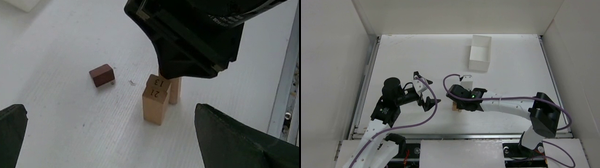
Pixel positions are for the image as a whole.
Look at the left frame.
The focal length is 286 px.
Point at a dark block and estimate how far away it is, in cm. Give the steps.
Pixel: (102, 76)
Edges: (92, 79), (112, 71)
Size in the image = sqrt((112 - 92)^2 + (79 - 71)^2) = 22 px
True size: about 2.9 cm
Distance from the camera = focal length * true size / size in the image = 286 * 2.9 / 22 = 37.7 cm
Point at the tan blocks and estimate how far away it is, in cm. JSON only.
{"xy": [154, 98], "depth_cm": 30.4}
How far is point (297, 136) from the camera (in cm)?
34.3
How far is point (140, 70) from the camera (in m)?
0.404
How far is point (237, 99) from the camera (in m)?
0.372
